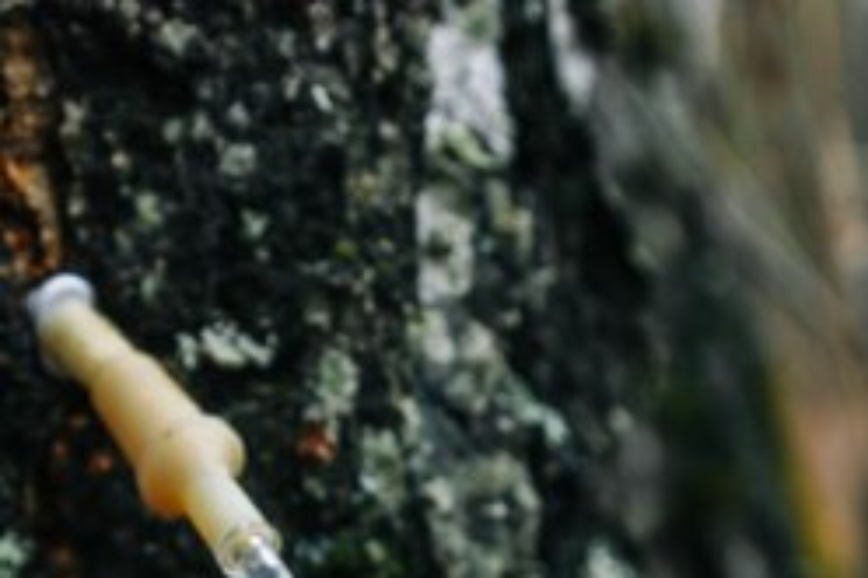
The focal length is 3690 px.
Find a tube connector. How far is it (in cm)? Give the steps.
Position in the image: (148, 418)
Edges: (40, 285), (267, 541)
Apparent size = sqrt((267 - 40)^2 + (541 - 285)^2) = 342 px
Actual size ≈ 5.6 cm
Depth = focal length * actual size / apparent size = 3690 * 5.6 / 342 = 60.4 cm
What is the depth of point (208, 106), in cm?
62.9
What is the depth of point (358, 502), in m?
0.66
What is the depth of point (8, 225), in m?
0.62
